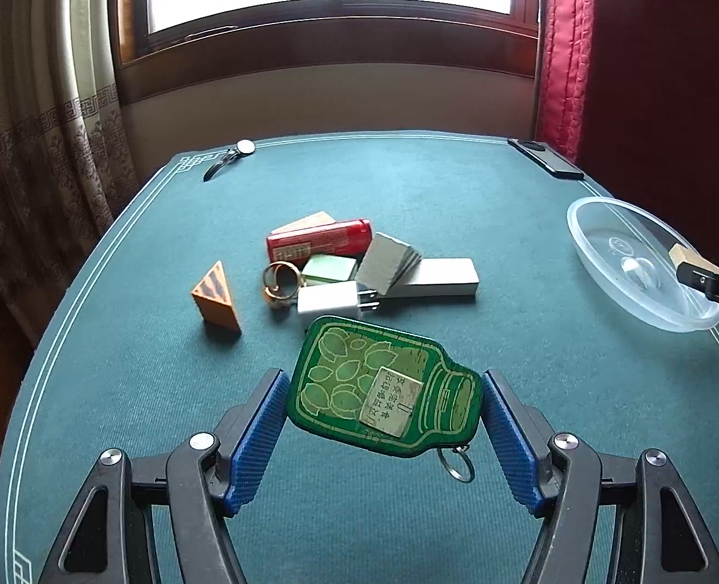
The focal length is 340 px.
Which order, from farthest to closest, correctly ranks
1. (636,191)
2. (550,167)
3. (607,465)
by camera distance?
(636,191)
(550,167)
(607,465)

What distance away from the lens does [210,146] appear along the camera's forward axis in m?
0.71

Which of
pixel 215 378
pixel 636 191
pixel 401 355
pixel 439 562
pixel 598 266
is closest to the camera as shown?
pixel 401 355

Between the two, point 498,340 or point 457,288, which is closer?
point 498,340

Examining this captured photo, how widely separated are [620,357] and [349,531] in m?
0.24

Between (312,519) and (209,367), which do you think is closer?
(312,519)

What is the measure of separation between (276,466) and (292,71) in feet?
2.43

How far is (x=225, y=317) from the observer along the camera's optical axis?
238mm

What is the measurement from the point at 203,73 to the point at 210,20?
162 millimetres

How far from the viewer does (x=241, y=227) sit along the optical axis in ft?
1.15

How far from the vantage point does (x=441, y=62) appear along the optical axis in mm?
615

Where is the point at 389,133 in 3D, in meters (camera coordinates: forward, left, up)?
(0.560, -0.052, 0.286)

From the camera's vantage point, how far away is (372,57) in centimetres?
60.8

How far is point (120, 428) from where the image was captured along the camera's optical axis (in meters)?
0.18

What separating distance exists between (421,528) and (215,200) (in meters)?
0.41

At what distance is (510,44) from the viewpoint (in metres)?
0.57

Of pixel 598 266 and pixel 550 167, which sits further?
pixel 550 167

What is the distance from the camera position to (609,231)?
0.34 meters

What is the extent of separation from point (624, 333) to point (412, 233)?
9.02 inches

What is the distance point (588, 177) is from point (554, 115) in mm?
183

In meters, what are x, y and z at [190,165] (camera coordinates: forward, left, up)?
(0.511, 0.302, 0.219)

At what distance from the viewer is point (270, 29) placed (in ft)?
1.80

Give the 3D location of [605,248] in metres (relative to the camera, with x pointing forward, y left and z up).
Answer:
(0.318, -0.288, 0.050)
